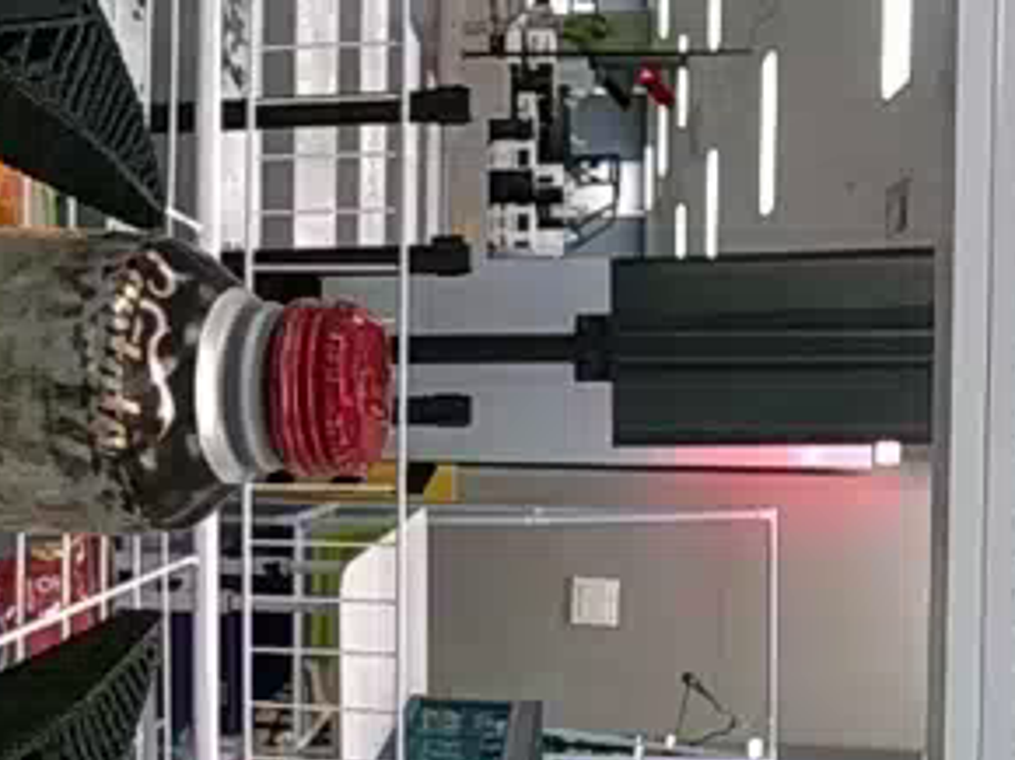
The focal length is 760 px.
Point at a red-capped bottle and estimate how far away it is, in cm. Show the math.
Pixel: (327, 387)
Edge pixels: (112, 236), (112, 530)
Apparent size = 530 - 236 = 294 px
Real size ≈ 5.8 cm
Depth = focal length × real size / apparent size = 760 × 5.8 / 294 = 15.0 cm
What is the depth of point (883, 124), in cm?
383.4
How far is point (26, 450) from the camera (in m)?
0.139
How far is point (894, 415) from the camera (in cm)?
125.7
